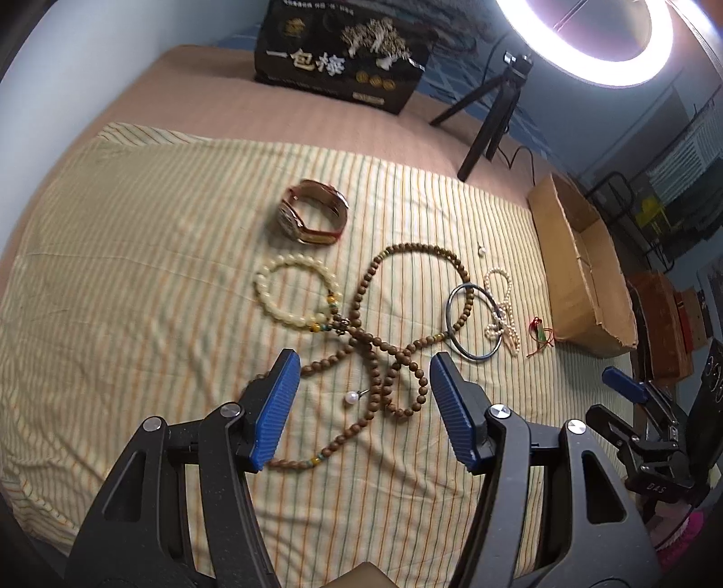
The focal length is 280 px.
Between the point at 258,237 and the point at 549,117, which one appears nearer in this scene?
the point at 258,237

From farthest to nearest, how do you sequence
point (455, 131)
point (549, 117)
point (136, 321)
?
point (549, 117)
point (455, 131)
point (136, 321)

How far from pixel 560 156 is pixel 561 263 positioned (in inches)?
76.06

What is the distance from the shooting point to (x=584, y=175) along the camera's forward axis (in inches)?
60.14

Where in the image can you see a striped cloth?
(113, 272)

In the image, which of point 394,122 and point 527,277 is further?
point 394,122

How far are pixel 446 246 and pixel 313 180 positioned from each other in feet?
0.464

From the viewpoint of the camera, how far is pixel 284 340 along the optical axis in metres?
0.181

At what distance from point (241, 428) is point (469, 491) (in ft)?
0.671

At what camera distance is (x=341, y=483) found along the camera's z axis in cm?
15.2

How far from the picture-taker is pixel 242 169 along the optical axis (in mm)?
228

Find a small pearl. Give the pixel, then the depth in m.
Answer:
(351, 398), 0.176 m

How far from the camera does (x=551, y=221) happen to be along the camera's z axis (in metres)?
0.303

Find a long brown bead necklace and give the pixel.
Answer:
(384, 358)

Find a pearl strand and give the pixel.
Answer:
[506,310]

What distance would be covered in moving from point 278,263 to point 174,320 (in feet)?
0.292

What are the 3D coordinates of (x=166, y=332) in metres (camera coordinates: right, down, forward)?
(-0.133, 0.032, 0.154)

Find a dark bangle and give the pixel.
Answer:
(472, 321)

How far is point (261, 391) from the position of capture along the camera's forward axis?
3.19 inches

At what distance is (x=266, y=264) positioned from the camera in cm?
19.9

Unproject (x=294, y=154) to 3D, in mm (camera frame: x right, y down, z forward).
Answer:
(-69, -132, 254)

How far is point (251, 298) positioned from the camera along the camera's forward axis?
0.608 ft

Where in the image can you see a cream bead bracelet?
(289, 294)
